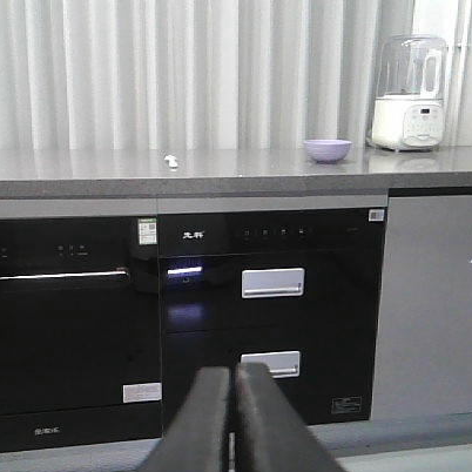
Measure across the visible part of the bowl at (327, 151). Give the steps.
Actual size ≈ 11.1 cm
Opposite edges: (307, 151), (348, 151)
Apparent size = 348 - 307 = 41 px
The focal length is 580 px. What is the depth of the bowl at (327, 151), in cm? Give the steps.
Distance = focal length · actual size / apparent size = 580 · 11.1 / 41 = 157.0 cm
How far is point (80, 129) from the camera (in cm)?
192.7
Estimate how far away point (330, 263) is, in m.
1.51
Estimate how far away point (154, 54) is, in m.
1.87
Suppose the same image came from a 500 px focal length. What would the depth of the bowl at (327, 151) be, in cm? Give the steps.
Distance = focal length · actual size / apparent size = 500 · 11.1 / 41 = 135.4 cm
